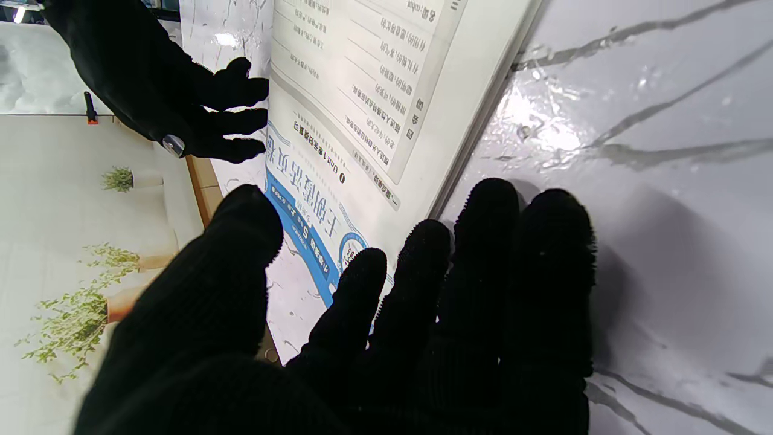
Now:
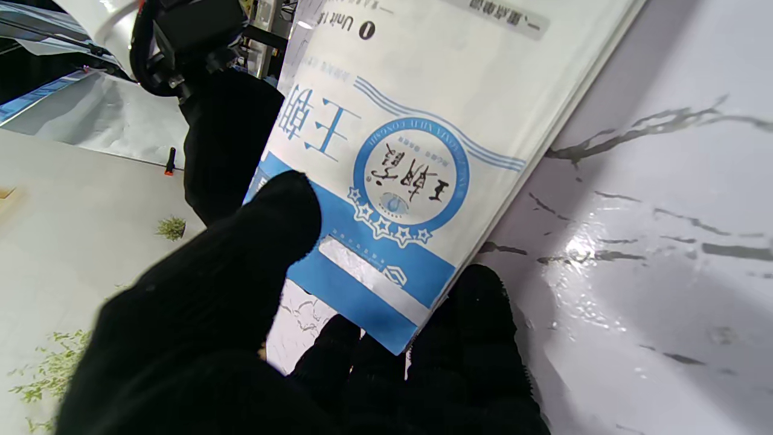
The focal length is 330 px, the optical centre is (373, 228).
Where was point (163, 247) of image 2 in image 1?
[117, 199]
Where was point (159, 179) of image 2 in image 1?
[86, 131]
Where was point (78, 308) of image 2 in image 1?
[55, 275]
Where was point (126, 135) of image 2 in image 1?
[28, 89]
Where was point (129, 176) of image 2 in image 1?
[50, 134]
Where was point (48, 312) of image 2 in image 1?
[27, 285]
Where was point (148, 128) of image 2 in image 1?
[49, 77]
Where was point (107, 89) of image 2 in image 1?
out of view
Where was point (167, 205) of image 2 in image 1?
[106, 157]
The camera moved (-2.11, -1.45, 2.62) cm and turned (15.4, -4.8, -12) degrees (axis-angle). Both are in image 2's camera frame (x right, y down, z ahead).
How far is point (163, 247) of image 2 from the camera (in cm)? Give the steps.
Match in image 1: (117, 199)
Lens distortion: small
Without the rotation = (117, 199) rotated by (-15.4, 4.8, 12) degrees = (162, 240)
Disparity in y = 240 - 247 = -7 px, too small to triangulate
Depth by eye ≈ 80.0 cm
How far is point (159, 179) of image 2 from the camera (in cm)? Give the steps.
Match in image 1: (86, 131)
Lens distortion: small
Without the rotation = (86, 131) rotated by (-15.4, 4.8, 12) degrees = (160, 177)
Disparity in y = 177 - 179 = -2 px, too small to triangulate
Depth by eye ≈ 99.7 cm
